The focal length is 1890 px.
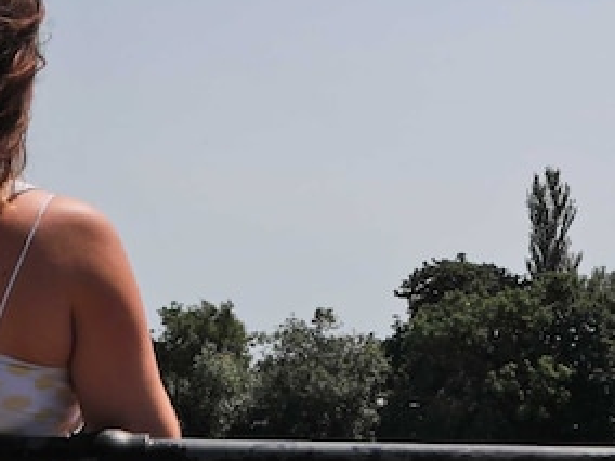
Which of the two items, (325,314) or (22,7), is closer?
(22,7)

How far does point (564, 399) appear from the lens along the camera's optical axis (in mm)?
68245

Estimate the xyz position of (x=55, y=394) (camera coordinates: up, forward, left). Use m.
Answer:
(-0.22, 2.63, 0.34)

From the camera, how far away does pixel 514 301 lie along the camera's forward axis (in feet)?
237

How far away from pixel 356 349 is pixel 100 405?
66.8m

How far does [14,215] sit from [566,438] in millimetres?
69022

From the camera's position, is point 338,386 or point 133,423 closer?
point 133,423

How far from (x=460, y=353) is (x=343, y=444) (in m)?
68.9

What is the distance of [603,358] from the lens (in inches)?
2794

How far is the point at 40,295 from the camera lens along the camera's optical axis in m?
2.58

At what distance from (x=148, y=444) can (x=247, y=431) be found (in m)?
67.6

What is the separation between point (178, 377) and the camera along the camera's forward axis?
6949 centimetres

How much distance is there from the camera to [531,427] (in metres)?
67.8

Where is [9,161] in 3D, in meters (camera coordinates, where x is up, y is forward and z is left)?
(0.10, 2.64, 0.41)

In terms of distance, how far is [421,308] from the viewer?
263 ft

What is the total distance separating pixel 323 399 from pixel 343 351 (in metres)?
2.11

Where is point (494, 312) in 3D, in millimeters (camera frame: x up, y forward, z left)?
(-3135, 71741, -7129)

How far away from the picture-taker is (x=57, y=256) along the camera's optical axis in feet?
8.45

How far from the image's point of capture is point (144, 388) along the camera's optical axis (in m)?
2.60

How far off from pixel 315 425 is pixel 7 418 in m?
65.1
